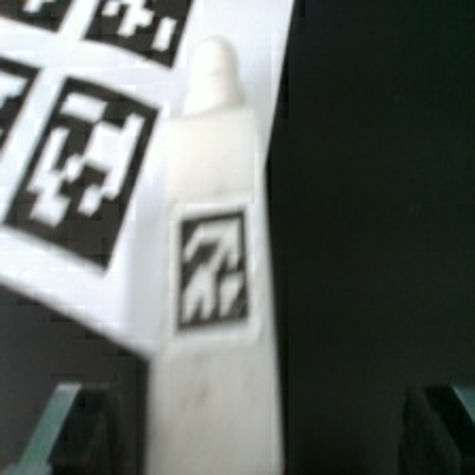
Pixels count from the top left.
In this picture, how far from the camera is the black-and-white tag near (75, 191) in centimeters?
13.8 cm.
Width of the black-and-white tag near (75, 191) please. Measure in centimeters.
4.5 cm.
